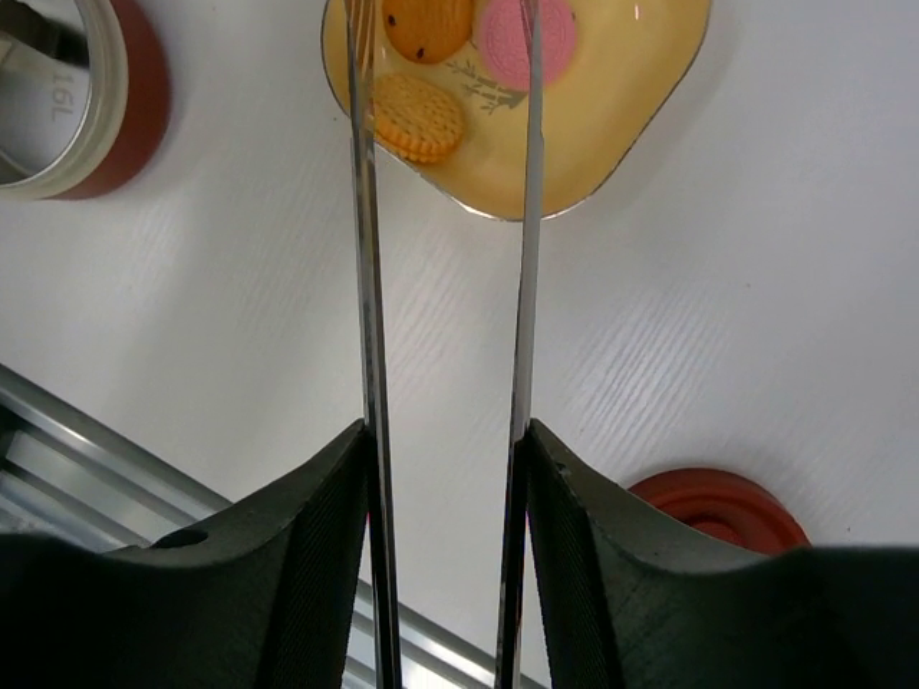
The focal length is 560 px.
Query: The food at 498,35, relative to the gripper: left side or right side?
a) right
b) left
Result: a
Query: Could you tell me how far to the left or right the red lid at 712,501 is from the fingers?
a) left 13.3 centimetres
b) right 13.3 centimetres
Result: b
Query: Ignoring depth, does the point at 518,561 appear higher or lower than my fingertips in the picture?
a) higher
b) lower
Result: b
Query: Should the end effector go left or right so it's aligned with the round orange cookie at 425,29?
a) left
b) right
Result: a
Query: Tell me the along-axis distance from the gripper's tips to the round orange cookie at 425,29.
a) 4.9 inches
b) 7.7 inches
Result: b
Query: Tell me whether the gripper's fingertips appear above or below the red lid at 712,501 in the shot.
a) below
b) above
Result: b
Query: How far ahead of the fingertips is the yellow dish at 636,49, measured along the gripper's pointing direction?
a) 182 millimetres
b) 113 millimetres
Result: a
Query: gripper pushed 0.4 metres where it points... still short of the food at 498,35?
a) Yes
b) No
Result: b
